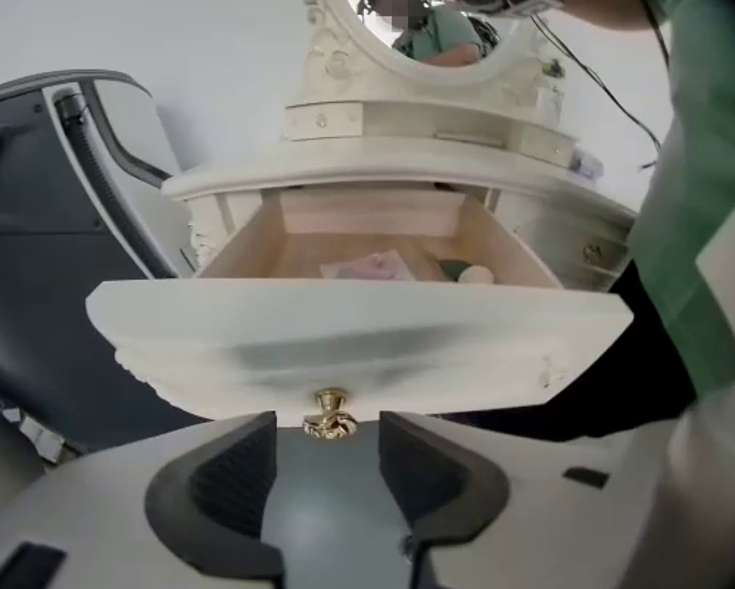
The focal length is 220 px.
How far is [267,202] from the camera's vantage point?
293mm

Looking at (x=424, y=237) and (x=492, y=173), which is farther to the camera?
(x=424, y=237)

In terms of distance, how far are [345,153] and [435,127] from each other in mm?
426

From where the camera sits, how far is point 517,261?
0.23 metres

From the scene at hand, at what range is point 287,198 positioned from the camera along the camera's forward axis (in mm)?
315

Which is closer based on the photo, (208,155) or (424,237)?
(424,237)

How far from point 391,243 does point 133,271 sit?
482 millimetres

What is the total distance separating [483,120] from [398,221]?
42.6cm

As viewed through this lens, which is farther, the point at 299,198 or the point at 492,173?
the point at 299,198

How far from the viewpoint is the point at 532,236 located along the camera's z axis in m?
0.32

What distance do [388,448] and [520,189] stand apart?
1.148 feet

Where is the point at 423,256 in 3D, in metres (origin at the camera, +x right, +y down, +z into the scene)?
(0.083, -0.055, 0.328)

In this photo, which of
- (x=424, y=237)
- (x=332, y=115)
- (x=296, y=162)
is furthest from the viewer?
(x=332, y=115)

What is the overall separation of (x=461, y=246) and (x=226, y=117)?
0.72 metres

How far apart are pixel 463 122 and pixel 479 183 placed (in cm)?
37.9

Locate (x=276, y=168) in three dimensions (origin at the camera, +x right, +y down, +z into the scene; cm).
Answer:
(-10.3, -15.2, 23.0)

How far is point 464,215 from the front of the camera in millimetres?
339

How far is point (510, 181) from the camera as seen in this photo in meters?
0.26

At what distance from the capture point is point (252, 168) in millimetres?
229

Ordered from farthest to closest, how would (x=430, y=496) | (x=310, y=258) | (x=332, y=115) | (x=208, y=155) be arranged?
1. (x=208, y=155)
2. (x=332, y=115)
3. (x=310, y=258)
4. (x=430, y=496)

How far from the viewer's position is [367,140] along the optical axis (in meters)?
0.42

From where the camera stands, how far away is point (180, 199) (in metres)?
0.25

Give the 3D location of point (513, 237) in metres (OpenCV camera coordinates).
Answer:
(0.165, -0.064, 0.233)
